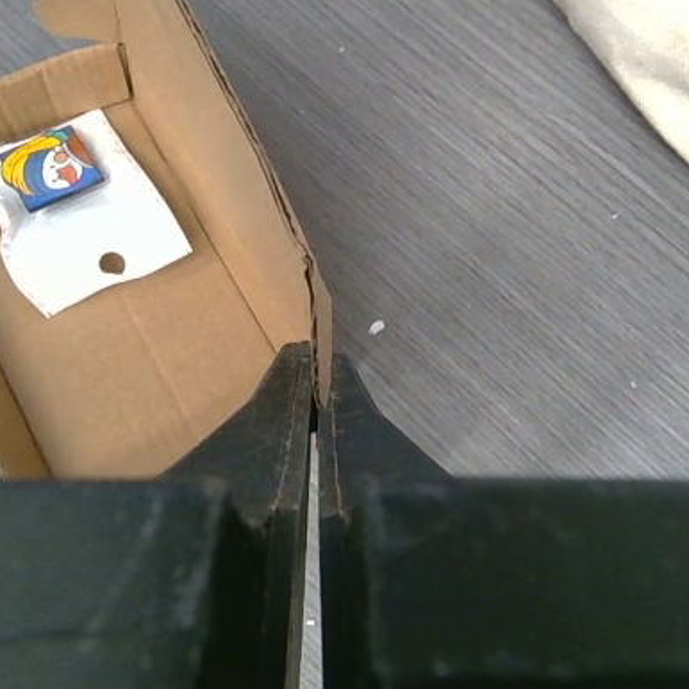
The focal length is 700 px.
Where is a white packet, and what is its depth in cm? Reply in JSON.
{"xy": [97, 229], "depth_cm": 21.7}
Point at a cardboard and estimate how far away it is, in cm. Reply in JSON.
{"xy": [107, 388], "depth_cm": 21.5}
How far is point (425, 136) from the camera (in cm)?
23.3
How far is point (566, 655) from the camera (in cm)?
3.0
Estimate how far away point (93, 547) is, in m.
0.033
